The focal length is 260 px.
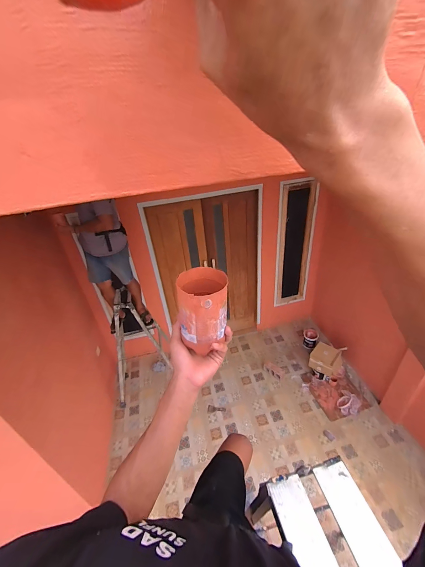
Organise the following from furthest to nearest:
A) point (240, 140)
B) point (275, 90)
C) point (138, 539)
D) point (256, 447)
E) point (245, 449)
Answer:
point (256, 447)
point (245, 449)
point (138, 539)
point (240, 140)
point (275, 90)

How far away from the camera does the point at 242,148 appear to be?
0.22m

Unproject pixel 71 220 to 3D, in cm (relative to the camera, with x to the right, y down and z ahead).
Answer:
(-100.0, -44.9, 182.7)

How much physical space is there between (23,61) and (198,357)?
426mm

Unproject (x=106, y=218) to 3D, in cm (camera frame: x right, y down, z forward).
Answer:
(-74.4, -45.6, 181.4)

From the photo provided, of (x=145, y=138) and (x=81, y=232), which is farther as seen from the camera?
(x=81, y=232)

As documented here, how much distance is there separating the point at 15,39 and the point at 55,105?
0.04m

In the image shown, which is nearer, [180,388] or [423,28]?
[423,28]

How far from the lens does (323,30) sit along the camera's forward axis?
3.89 inches

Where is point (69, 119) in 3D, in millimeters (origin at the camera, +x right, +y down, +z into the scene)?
(-105, -120, 190)

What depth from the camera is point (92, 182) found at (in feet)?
0.69

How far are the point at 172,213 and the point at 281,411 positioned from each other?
229.1 cm

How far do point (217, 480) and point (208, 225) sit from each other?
2412 millimetres

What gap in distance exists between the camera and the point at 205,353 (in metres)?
0.47

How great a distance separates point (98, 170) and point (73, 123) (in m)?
0.03

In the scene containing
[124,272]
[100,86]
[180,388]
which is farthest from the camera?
[124,272]

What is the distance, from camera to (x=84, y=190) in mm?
213

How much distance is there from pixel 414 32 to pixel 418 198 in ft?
0.56

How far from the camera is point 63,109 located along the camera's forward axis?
0.611 feet

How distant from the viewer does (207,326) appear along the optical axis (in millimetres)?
426

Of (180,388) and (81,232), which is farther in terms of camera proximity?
(81,232)

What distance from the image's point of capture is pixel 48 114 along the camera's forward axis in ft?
0.61

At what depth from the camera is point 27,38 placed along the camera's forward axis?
162 millimetres
